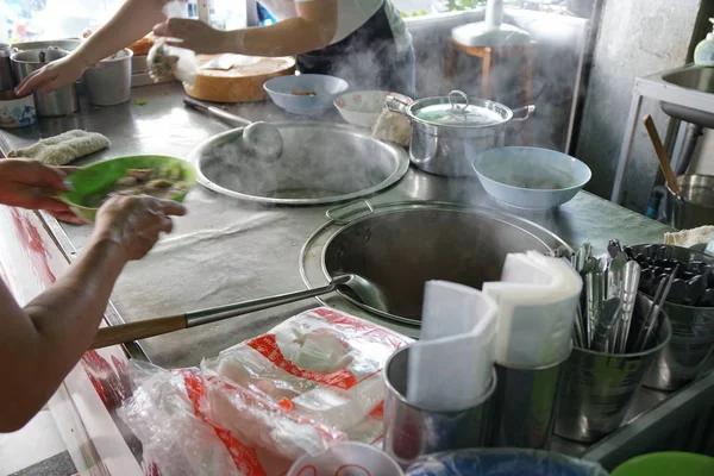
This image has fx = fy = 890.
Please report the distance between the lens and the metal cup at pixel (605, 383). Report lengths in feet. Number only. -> 4
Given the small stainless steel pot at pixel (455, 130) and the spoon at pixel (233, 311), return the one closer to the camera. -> spoon
